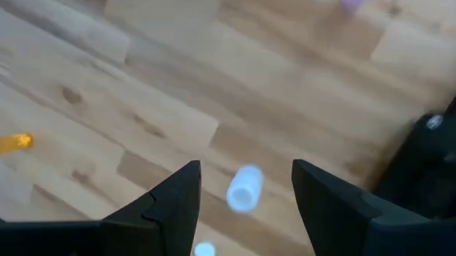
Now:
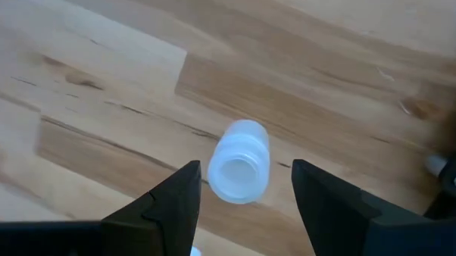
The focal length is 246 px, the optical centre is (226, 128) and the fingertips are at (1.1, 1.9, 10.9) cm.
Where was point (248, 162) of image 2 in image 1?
[248, 192]
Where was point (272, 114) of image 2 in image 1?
[266, 163]
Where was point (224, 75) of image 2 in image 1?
[240, 138]
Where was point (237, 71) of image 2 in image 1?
[248, 136]
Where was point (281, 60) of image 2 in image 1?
[274, 133]
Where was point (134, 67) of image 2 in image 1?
[186, 127]
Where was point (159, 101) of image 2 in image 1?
[198, 149]
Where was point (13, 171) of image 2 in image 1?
[98, 181]
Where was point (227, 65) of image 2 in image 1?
[242, 132]
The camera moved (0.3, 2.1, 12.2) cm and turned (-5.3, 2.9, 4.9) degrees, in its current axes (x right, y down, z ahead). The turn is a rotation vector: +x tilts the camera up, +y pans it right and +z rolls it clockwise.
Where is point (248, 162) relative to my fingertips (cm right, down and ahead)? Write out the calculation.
Same point in image 1: (248, 192)
Lens distortion: small
Without the rotation = (248, 192) rotated by (5.3, -2.9, -4.9) degrees = (240, 167)
Disparity in x = 240 - 248 = -8 px, too small to triangulate
Estimated depth ~ 11.7 cm
Right of the camera = (x - centre x) * depth / focal length = (248 - 226) * 11.7 / 246 = 1.0 cm
Down from the camera = (y - centre y) * depth / focal length = (162 - 128) * 11.7 / 246 = 1.6 cm
From the fingertips = (right, down, depth) - fingertips = (1.0, 1.6, 11.7) - (1.1, 1.9, 10.9) = (-0.1, -0.3, 0.8) cm
If I closed now, would that point be between the fingertips? maybe
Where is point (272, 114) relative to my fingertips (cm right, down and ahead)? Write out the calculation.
Same point in image 1: (266, 163)
Lens distortion: small
Without the rotation = (266, 163) rotated by (5.3, -2.9, -4.9) degrees = (255, 137)
Disparity in y = 137 - 114 = 23 px
Pixels from centre = 137 - 128 = 9 px
Depth = (focal length * move down - pixels from centre * move ahead) / disparity = (246 * 2.1 - 9 * 12.2) / 23 = (516.6 - 109.8) / 23 = 406.8 / 23 = 17.7 cm
Right of the camera = (x - centre x) * depth / focal length = (272 - 226) * 17.7 / 246 = 3.3 cm
Down from the camera = (y - centre y) * depth / focal length = (114 - 128) * 17.7 / 246 = -1.0 cm
From the fingertips = (right, down, depth) - fingertips = (3.3, -1.0, 17.7) - (1.1, 1.9, 10.9) = (2.2, -2.9, 6.8) cm
If I closed now, would that point be between the fingertips? no
